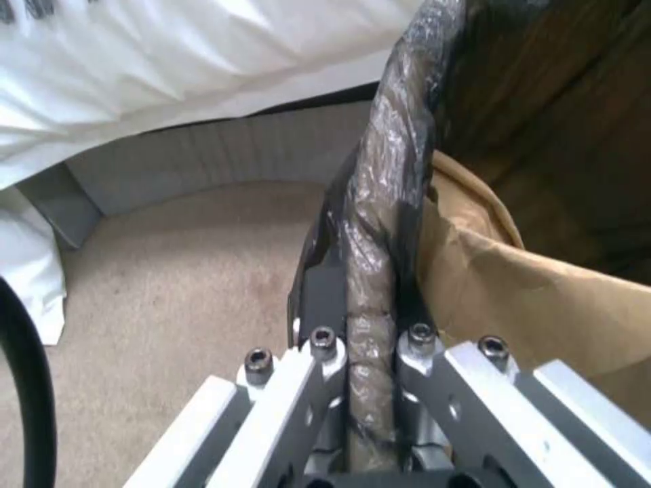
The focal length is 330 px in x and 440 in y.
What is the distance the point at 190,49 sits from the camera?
1.571ft

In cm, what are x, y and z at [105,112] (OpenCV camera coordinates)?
(-37.1, -16.8, 55.5)

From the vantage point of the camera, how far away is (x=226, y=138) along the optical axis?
72.9cm

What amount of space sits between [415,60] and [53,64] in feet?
1.99

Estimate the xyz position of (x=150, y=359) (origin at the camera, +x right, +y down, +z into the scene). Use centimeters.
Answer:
(-32.9, 16.1, 62.1)

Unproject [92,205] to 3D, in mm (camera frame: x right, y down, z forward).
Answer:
(-562, -72, 794)

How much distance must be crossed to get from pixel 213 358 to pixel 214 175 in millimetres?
340

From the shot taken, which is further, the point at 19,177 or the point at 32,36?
the point at 19,177

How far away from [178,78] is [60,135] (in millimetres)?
255

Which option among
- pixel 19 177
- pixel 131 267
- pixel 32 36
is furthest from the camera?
pixel 131 267

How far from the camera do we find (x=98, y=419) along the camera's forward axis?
0.57 metres

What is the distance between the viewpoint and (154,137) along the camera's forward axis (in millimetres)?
710

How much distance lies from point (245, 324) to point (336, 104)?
358 millimetres

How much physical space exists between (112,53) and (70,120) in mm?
144

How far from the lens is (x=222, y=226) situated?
0.77 meters

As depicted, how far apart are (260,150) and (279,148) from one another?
46 mm

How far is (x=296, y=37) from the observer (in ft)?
1.52

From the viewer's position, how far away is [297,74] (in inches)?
19.81

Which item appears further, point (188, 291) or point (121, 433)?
point (188, 291)

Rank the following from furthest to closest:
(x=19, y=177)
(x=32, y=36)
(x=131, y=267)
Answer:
1. (x=131, y=267)
2. (x=19, y=177)
3. (x=32, y=36)

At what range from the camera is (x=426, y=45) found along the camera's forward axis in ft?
0.43

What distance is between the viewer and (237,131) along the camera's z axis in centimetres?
71.3

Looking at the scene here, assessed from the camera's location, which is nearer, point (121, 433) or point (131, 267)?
point (121, 433)
